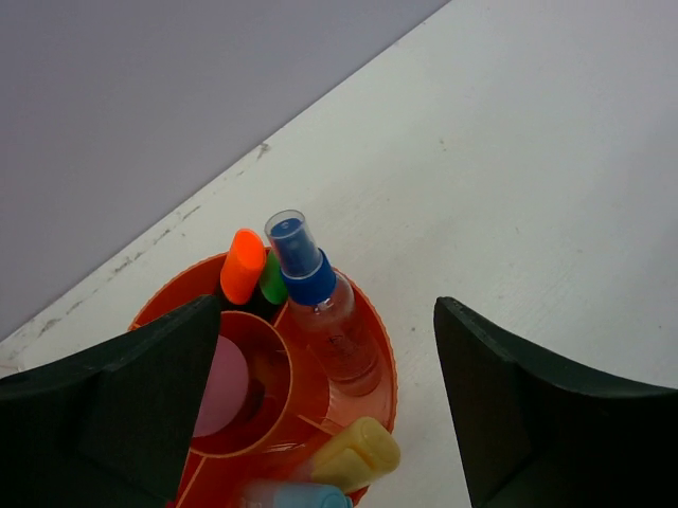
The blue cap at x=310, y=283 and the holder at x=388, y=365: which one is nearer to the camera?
The blue cap.
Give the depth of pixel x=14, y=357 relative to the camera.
326 mm.
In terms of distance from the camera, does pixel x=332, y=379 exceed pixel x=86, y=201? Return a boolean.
False
